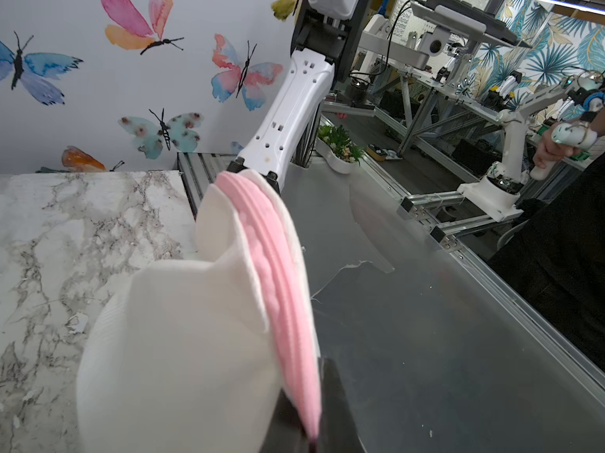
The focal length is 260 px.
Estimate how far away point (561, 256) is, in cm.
67.4
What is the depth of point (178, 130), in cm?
57.7
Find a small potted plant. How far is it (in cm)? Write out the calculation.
Location: (342, 152)
Edges: (325, 158), (349, 137)
Apparent size = sqrt((349 - 325)^2 + (158 - 137)^2) = 32 px
True size: about 9.1 cm
Distance = focal length * true size / apparent size = 260 * 9.1 / 32 = 73.9 cm
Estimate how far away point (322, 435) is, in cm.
6.2
